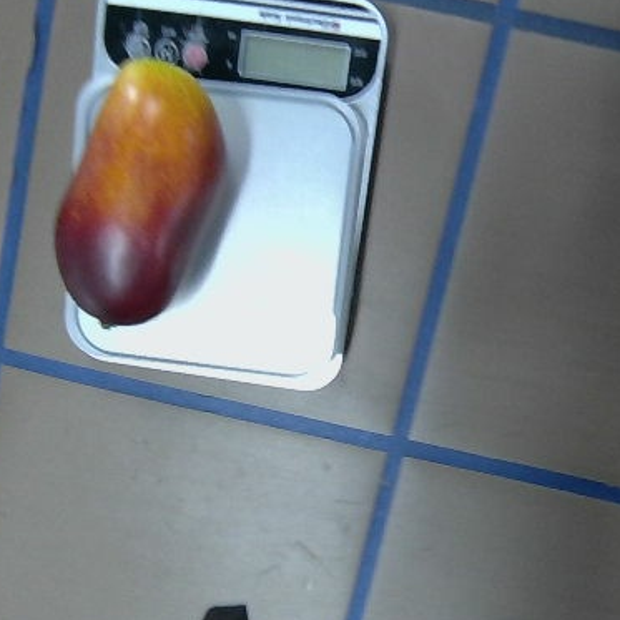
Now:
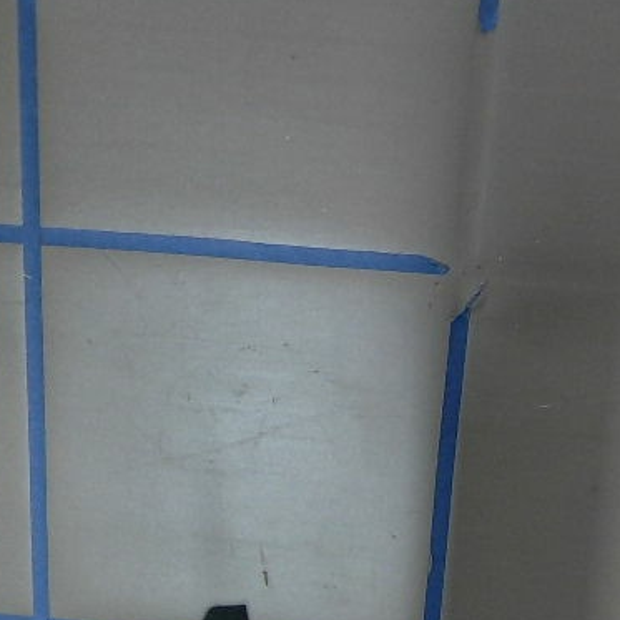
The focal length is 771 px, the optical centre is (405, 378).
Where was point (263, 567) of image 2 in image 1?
out of view
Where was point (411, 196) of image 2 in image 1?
out of view
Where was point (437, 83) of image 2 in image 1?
out of view
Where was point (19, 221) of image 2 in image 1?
[389, 432]
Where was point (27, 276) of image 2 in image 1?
[385, 482]
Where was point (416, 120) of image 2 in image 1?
out of view
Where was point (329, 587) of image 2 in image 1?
out of view
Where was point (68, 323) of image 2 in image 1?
[414, 530]
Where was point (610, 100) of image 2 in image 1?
out of view
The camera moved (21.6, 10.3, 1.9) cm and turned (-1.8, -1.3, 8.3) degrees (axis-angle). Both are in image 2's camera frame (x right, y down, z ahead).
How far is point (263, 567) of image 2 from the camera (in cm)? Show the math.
In image 1: out of view, so can't triangulate
Estimated depth: about 45.9 cm
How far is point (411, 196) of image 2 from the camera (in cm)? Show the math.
In image 1: out of view, so can't triangulate
Estimated depth: about 41.3 cm
